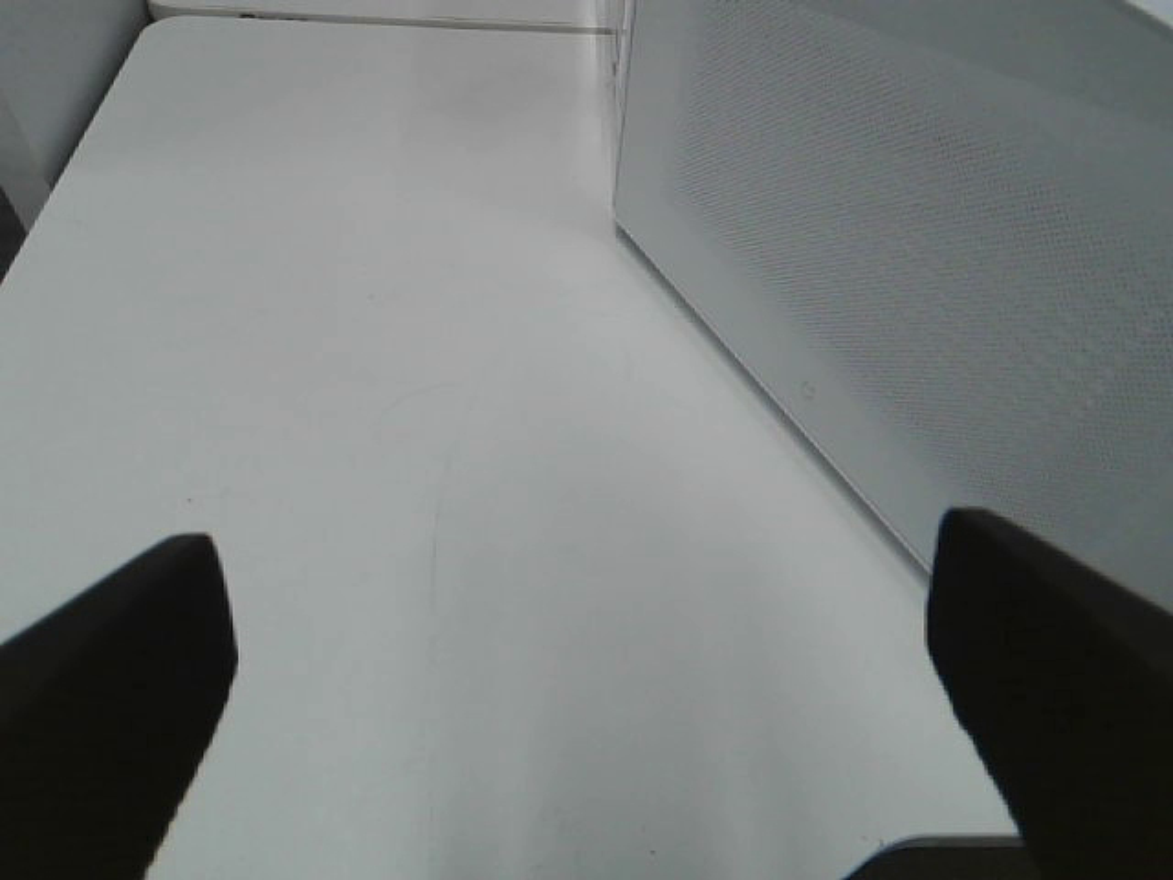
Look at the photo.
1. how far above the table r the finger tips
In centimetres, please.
24.1
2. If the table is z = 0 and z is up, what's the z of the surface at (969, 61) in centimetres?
20.6
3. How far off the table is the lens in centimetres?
35.5
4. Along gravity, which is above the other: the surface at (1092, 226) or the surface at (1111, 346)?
surface at (1092, 226)
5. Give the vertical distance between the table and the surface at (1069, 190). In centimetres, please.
19.0
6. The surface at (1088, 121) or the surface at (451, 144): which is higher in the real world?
surface at (1088, 121)
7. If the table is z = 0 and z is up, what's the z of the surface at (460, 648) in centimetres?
0.0
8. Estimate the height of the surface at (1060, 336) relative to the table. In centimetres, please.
14.7
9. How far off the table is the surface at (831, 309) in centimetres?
8.4
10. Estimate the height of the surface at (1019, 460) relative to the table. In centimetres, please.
9.4
